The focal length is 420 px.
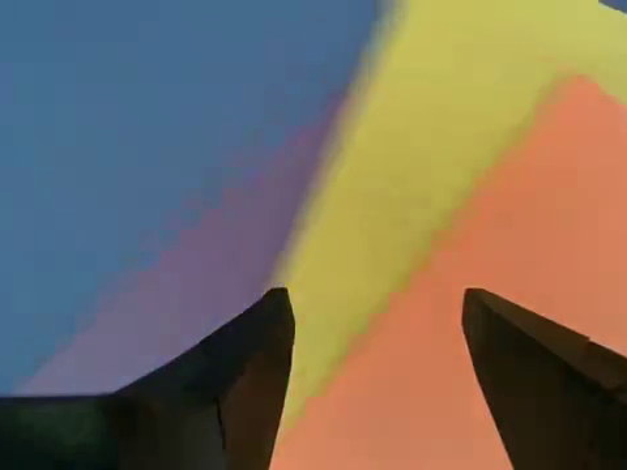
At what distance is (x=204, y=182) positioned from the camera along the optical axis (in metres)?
0.142

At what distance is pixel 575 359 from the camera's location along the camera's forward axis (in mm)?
64

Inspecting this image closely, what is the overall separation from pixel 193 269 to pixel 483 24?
0.121 metres

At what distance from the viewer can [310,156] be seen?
136 mm

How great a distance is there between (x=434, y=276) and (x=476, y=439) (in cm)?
5.5

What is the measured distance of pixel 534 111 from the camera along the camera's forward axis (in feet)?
0.423

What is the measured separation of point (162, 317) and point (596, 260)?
0.466 feet

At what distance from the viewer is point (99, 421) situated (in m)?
0.035

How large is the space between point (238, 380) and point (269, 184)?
0.085 metres

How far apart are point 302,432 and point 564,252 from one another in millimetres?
104

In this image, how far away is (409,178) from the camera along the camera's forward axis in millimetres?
135

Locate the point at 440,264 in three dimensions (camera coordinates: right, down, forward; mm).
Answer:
(41, 9, 135)

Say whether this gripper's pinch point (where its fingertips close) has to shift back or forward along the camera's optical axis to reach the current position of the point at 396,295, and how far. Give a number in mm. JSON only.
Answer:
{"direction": "forward", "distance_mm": 29}

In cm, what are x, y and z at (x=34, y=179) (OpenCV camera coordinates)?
(-9.4, -1.9, 14.9)

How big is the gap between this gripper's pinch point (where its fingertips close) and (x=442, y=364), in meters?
0.042

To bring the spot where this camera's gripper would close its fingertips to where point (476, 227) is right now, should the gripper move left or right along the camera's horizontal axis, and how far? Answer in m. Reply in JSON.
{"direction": "right", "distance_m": 0.034}

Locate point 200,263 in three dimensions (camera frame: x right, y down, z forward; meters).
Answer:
(-0.037, 0.009, 0.143)

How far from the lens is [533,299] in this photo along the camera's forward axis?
0.131 m

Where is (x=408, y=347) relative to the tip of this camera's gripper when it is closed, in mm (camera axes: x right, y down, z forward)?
(12, 18, 28)

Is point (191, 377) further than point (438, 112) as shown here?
No

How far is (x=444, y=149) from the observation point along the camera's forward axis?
133 millimetres

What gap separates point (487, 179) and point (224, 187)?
0.085 metres

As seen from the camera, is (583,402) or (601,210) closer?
(583,402)

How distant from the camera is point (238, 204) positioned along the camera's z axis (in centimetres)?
14.0

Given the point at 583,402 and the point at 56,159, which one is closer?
the point at 583,402
